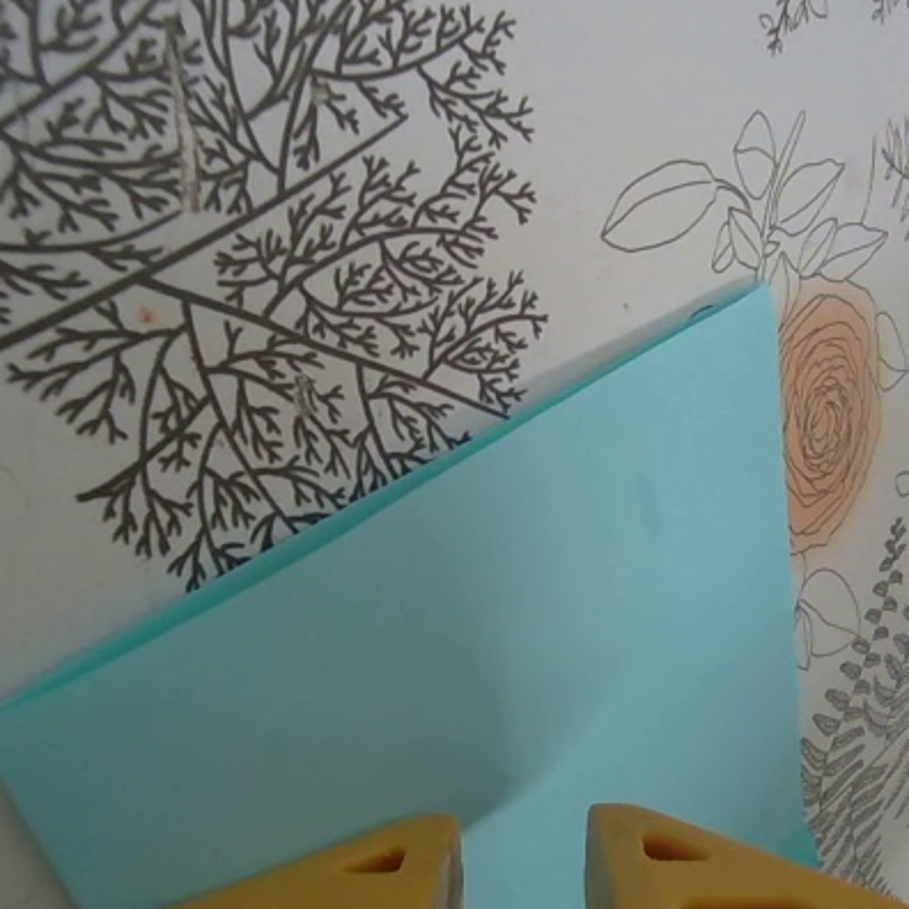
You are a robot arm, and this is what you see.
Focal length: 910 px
Q1. How much up-down offset separates the light cyan-blue paper at (542,632) from the TCP's approach line in the tool frame? A rough figure will do.
A1. Up 2 cm.

Q2. From the camera, how far is the light cyan-blue paper at (542,632)?
A: 20 cm B: 81 cm C: 40 cm D: 10 cm
A2. D

